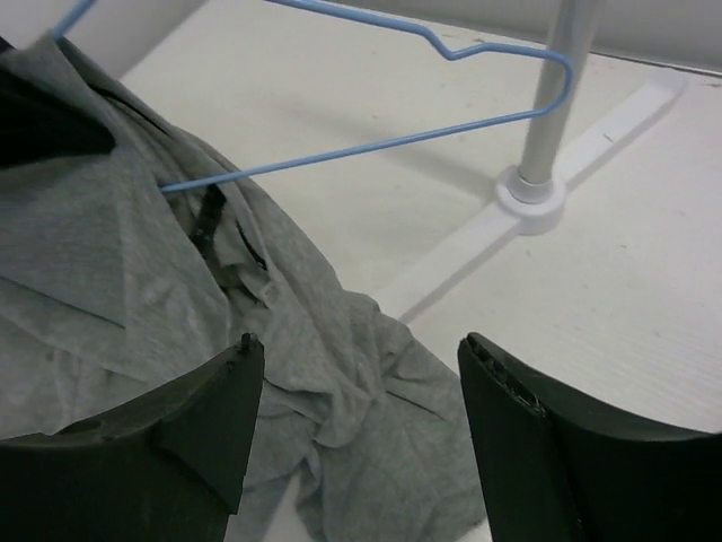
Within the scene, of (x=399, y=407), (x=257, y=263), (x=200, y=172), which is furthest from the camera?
(x=399, y=407)

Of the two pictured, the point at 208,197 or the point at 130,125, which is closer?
the point at 130,125

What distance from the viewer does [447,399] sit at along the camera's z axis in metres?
0.296

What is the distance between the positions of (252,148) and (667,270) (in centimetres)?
39.6

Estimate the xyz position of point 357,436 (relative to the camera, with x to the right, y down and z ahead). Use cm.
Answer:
(-0.3, 10.9, 29.3)

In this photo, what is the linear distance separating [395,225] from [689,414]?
0.251 meters

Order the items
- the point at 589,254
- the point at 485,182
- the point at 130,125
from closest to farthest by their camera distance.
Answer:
the point at 130,125
the point at 589,254
the point at 485,182

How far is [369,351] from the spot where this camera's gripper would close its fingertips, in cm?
15.2

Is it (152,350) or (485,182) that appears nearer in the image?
(152,350)

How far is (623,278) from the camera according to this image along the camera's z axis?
0.328 metres

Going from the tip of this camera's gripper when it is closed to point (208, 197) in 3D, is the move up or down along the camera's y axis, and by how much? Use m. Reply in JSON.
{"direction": "up", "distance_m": 0.069}

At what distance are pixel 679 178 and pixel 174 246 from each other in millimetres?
395

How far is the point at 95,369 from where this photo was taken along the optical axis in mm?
314

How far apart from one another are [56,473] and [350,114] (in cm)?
46.1

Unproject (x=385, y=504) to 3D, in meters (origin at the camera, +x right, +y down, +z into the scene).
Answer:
(0.015, 0.143, 0.272)

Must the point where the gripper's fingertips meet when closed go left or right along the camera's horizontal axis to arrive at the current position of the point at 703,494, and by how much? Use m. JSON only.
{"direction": "right", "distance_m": 0.038}

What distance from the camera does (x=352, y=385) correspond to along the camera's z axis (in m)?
0.292

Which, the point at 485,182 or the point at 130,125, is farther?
the point at 485,182

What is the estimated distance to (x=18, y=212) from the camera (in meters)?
0.250

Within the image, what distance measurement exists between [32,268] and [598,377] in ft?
1.232

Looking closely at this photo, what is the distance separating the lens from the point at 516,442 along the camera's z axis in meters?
0.092

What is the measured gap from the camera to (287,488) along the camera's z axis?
0.295 metres

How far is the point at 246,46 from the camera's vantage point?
0.562m

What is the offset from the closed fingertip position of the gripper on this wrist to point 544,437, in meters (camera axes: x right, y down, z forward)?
(0.035, 0.006, -0.071)

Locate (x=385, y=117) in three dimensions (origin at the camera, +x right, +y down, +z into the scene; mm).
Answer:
(25, -161, 455)

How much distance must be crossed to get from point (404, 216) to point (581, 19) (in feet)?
0.665

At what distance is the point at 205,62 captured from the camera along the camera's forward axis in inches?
22.08
